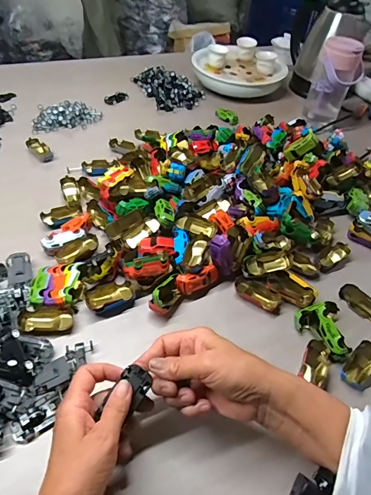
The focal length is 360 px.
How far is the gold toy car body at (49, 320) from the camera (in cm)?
45.4
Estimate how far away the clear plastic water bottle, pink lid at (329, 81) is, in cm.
80.7
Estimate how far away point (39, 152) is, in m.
0.697
